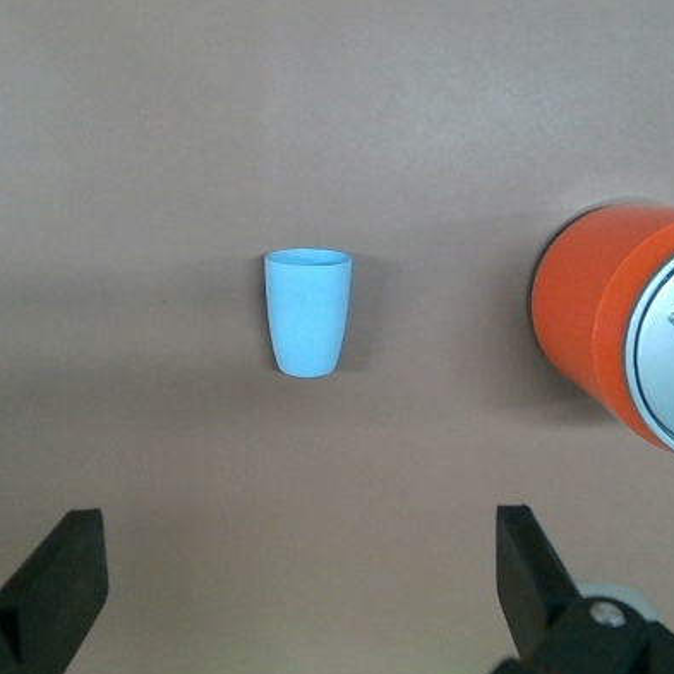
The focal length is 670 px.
Still short of the cup @ (x=309, y=280) after the jaws advance 77 centimetres straight ahead?
1. Yes
2. No
2
Based on the wrist camera, what up or down move of the end effector aligns it with the cup @ (x=309, y=280)?
0.9 centimetres up
